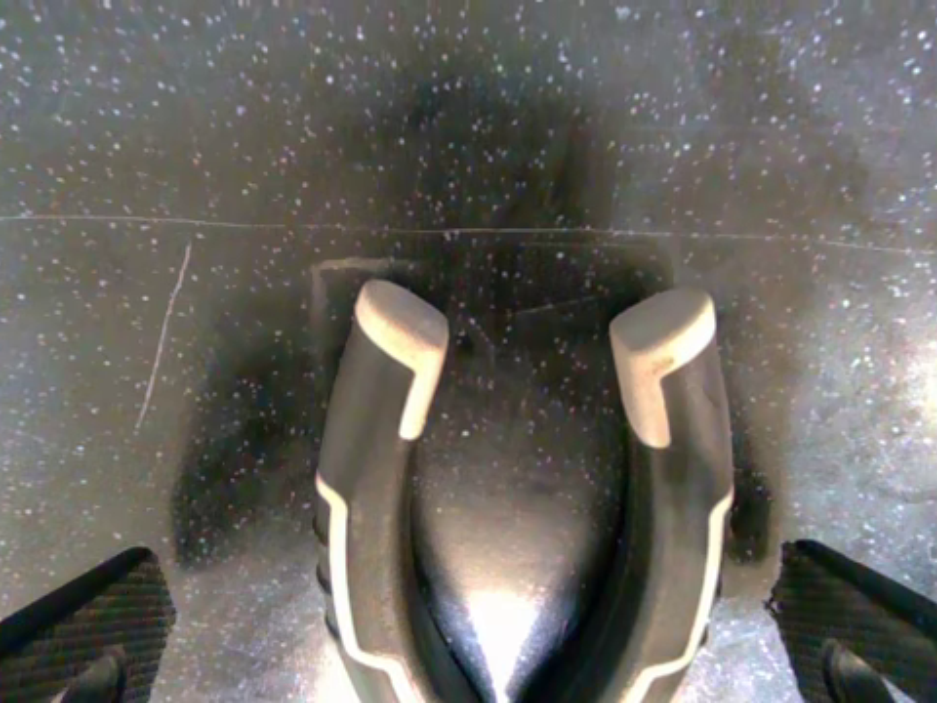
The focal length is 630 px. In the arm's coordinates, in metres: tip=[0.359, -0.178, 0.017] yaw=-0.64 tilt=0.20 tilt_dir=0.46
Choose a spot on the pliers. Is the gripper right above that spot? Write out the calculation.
Pliers: at (623, 657)
Going straight down, the gripper lands at: (458, 565)
Gap right in the image ≈ 0.023 m
Gap up in the image ≈ -0.006 m
Image right, in the arm's axes = (cos(yaw), sin(yaw)) = (cos(-0.64), sin(-0.64)) = (0.802, -0.597)
Image up, in the arm's axes = (-sin(yaw), cos(yaw)) = (0.597, 0.802)
Move = gap right · image right + gap up · image up = 0.023 · (0.802, -0.597) + (-0.006) · (0.597, 0.802) = (0.015, -0.019) m
Goal = tip + move = (0.359, -0.178) + (0.015, -0.019) = (0.374, -0.197) m
Length of the move = √(0.015² + (-0.019)²) = 0.024 m
Lined up (within 0.02 m)? 0.024 ≥ 0.02, so no
